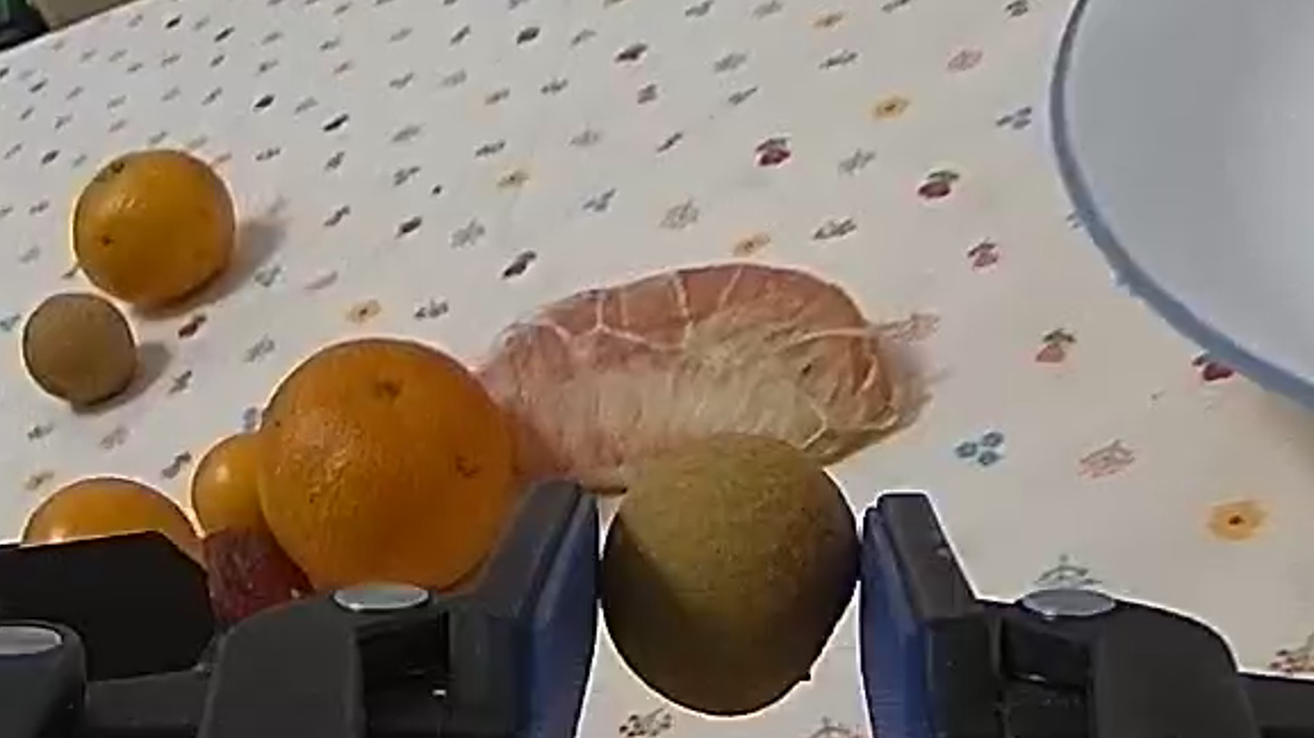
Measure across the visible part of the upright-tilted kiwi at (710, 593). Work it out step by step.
Physical size ≈ 2.2 cm
Edge pixels: (661, 693), (786, 442)
Apparent size = √((786 − 661)² + (693 − 442)²) = 280 px
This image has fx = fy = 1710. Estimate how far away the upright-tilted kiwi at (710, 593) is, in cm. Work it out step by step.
Depth = focal length × physical size ÷ apparent size = 1710 × 2.2 ÷ 280 = 13.4 cm
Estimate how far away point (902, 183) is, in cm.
30.5
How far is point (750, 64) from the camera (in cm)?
36.9
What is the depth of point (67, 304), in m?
0.34
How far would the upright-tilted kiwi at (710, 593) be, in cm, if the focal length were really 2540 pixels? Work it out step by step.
Depth = focal length × physical size ÷ apparent size = 2540 × 2.2 ÷ 280 = 20.0 cm
